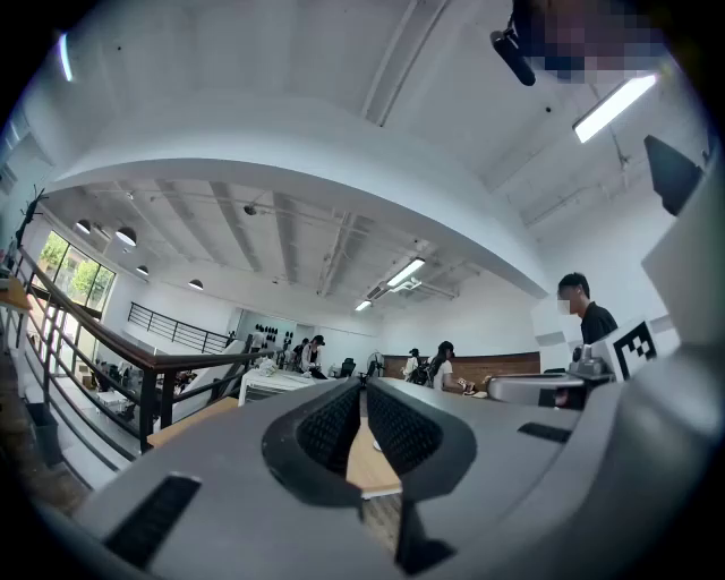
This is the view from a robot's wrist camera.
* **straight-line distance the surface at <288, 159> to the surface at <364, 247>:** 9.8 ft
* **the surface at <288, 159> depth (from camera):** 2.9 ft
* **farther one between the surface at <518, 312> and the surface at <497, 241>:** the surface at <518, 312>
